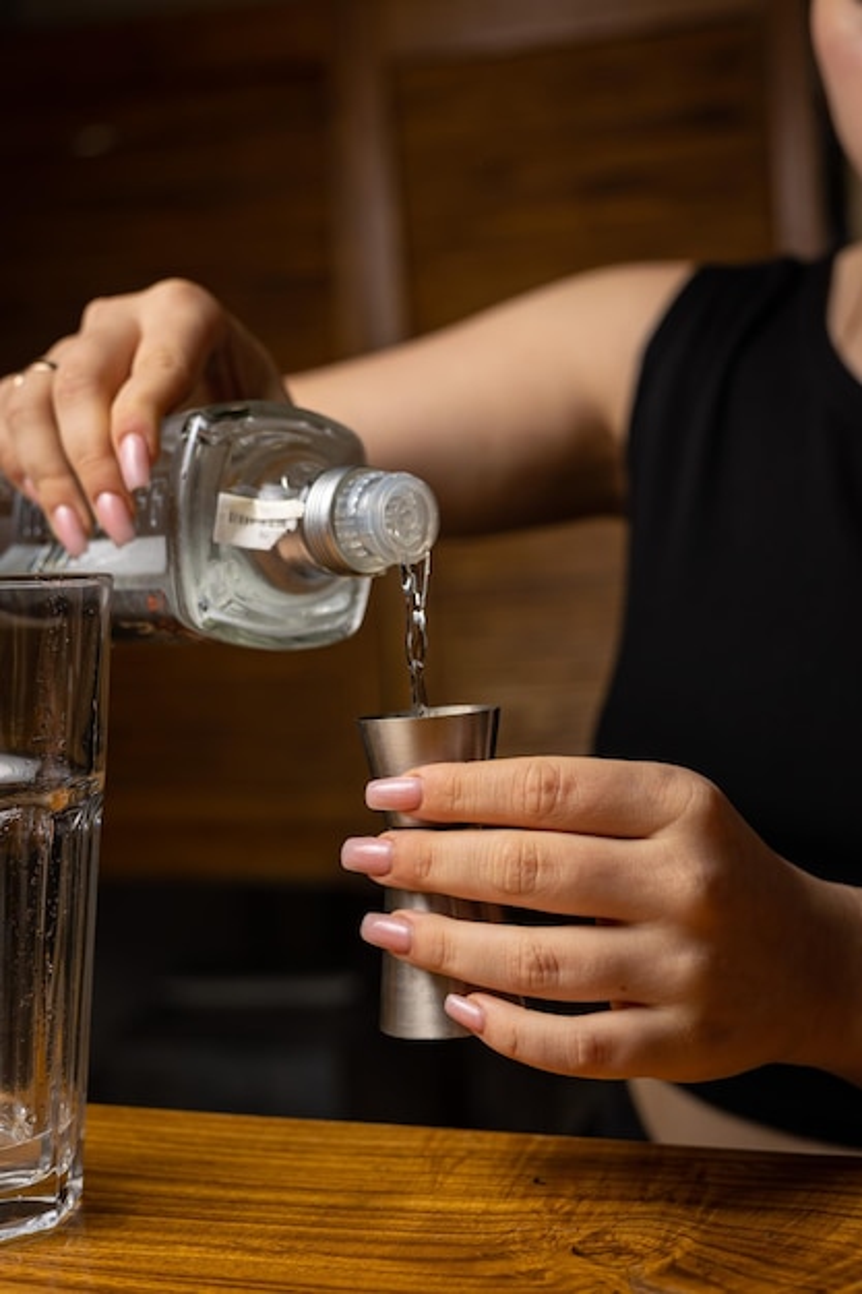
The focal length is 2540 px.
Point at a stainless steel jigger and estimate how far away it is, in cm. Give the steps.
Location: (393, 759)
Opposite edges: (418, 1036), (431, 710)
Apparent span = sqrt((431 - 418)**2 + (1036 - 710)**2) = 326 px
Actual span ~ 9.6 cm
Distance from the camera = focal length * actual span / apparent span = 2540 * 9.6 / 326 = 74.8 cm
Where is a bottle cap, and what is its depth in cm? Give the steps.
Location: (368, 519)
Opposite edges: (304, 521), (439, 517)
Apparent span = sqrt((439 - 304)**2 + (521 - 517)**2) = 135 px
Actual span ~ 4.5 cm
Distance from the camera = focal length * actual span / apparent span = 2540 * 4.5 / 135 = 84.7 cm
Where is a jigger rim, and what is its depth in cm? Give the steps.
Location: (433, 712)
Opposite edges: (358, 720), (499, 707)
Apparent span = sqrt((499 - 358)**2 + (720 - 707)**2) = 142 px
Actual span ~ 4.2 cm
Distance from the camera = focal length * actual span / apparent span = 2540 * 4.2 / 142 = 75.1 cm
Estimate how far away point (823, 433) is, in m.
1.154
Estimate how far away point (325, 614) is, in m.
0.979
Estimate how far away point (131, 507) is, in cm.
93.7
